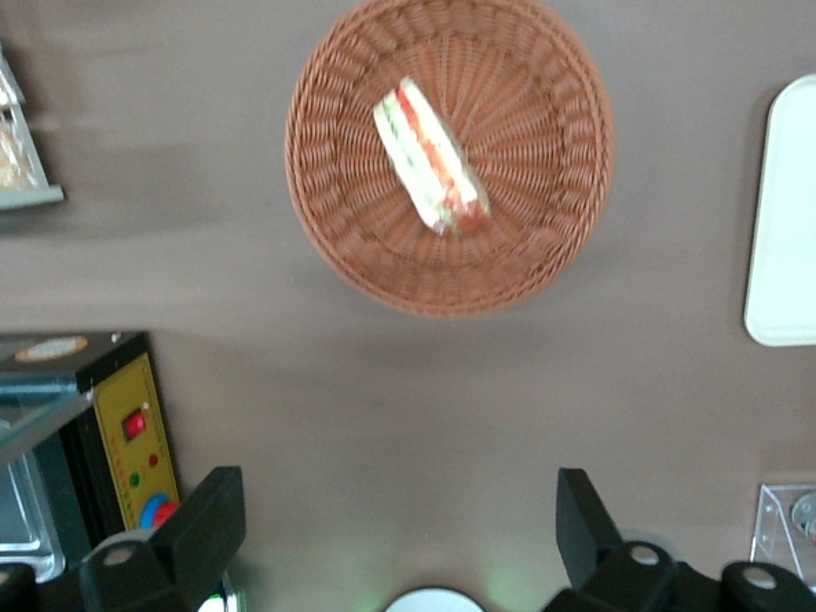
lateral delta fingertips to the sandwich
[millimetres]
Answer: right by 4
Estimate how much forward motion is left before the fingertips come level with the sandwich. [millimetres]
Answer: 289
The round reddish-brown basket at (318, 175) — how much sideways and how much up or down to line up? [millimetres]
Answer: left by 104 and up by 117
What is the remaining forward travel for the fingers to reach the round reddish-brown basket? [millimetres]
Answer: 365
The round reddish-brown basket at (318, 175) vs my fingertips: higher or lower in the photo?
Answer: higher
